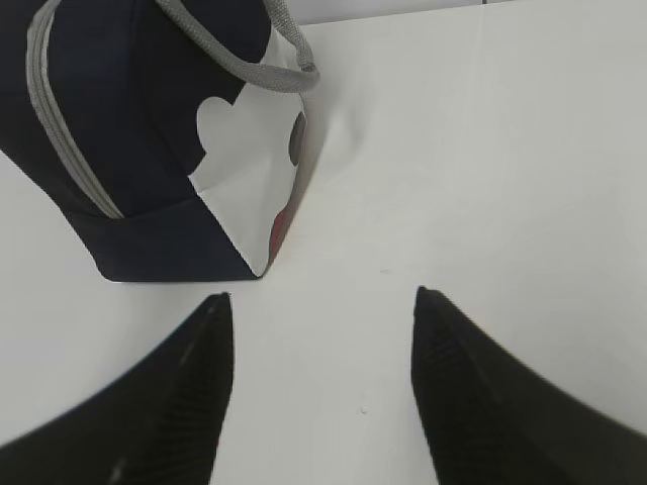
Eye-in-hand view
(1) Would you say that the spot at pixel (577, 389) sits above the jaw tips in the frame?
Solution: No.
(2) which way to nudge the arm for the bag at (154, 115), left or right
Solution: Left.
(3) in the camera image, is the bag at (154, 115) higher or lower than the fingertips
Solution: Higher.
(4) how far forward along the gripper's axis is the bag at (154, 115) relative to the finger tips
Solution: About 18.3 centimetres.
